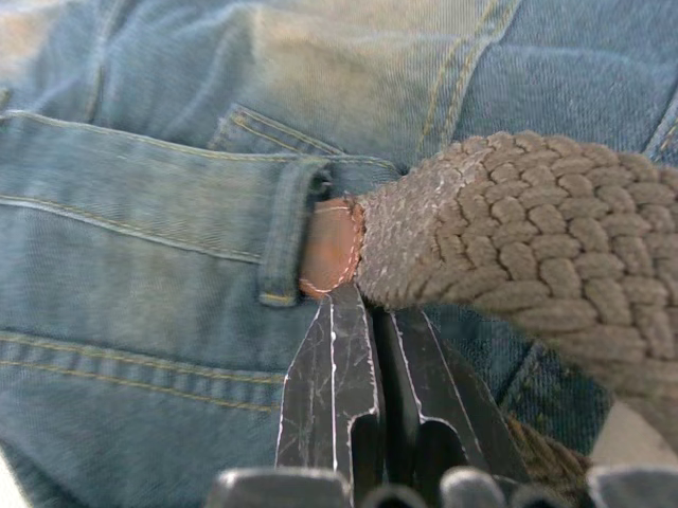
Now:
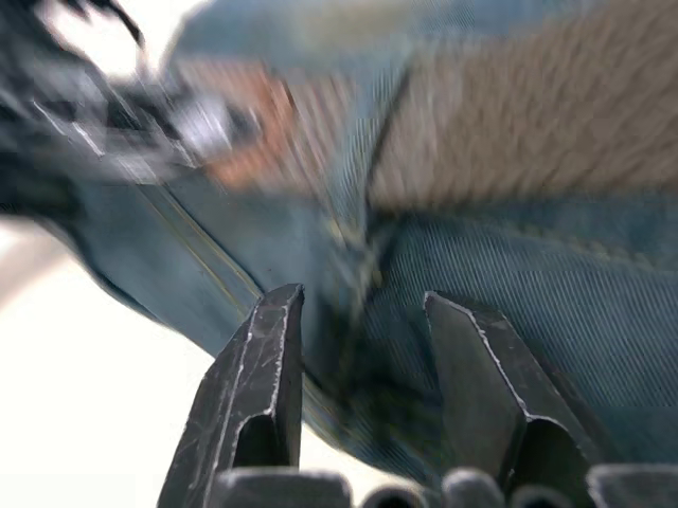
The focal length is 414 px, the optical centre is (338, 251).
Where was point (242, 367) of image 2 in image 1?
on the gripper
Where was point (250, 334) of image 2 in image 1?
on the gripper
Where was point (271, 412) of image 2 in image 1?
on the gripper
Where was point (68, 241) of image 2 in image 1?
out of view
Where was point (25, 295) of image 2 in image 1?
out of view
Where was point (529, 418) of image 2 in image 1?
on the gripper
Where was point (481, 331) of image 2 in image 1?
on the gripper
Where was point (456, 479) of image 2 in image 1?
on the gripper
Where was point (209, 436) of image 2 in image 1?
on the gripper
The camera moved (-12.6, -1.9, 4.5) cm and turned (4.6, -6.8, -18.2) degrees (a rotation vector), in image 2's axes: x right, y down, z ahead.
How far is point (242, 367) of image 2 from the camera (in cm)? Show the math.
In image 1: it moves with the camera, so can't triangulate
Depth ~ 6.7 cm
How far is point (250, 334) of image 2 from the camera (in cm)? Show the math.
In image 1: it moves with the camera, so can't triangulate
Depth ~ 7.4 cm
